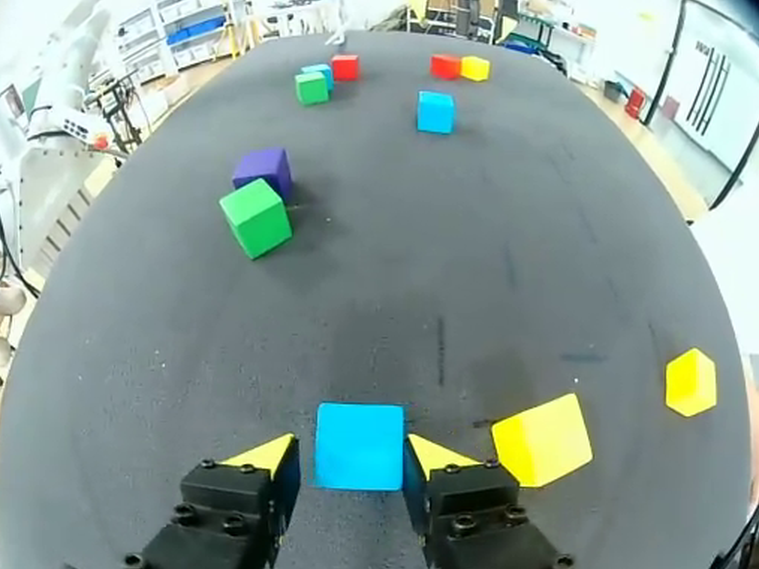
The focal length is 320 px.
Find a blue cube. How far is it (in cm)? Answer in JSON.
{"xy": [360, 439], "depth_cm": 9.8}
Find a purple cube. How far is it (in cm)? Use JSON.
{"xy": [267, 163], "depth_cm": 17.2}
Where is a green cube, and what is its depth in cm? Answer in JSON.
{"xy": [253, 208], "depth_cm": 15.4}
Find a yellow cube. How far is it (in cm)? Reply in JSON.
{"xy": [542, 443], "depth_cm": 9.7}
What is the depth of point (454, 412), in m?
0.133
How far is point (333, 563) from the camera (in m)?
0.103
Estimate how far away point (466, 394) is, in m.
0.136
